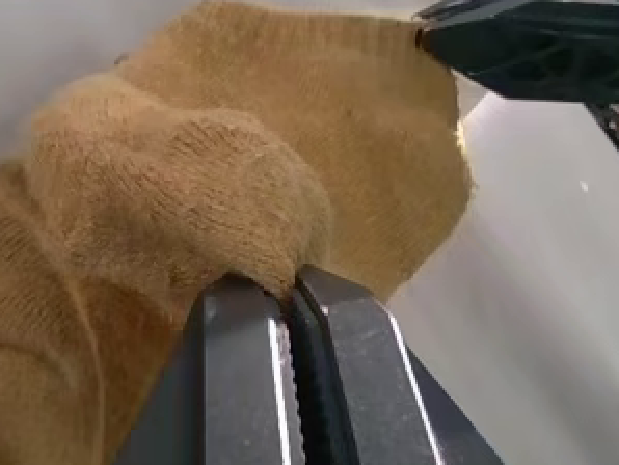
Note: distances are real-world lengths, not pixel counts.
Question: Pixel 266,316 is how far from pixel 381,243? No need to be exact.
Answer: 11 centimetres

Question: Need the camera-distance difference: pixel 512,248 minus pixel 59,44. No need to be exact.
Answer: 17 centimetres

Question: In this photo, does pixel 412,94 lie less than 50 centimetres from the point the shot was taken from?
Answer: yes

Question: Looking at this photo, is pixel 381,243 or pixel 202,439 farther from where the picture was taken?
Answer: pixel 381,243

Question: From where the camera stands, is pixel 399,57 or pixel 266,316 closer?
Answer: pixel 266,316

